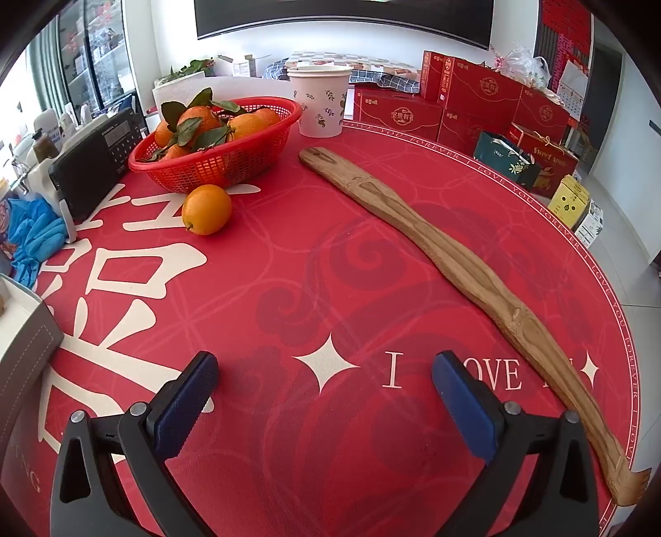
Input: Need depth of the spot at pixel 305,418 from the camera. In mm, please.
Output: 97 millimeters.
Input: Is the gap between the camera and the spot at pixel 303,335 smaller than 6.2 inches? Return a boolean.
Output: True
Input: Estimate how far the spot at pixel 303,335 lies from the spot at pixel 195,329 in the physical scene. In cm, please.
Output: 5.8 centimeters
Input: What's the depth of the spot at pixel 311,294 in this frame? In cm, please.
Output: The spot at pixel 311,294 sits about 13.4 centimeters away.
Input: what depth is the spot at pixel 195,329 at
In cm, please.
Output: 12.1 centimeters.
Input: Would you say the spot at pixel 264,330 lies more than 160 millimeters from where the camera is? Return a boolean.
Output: False
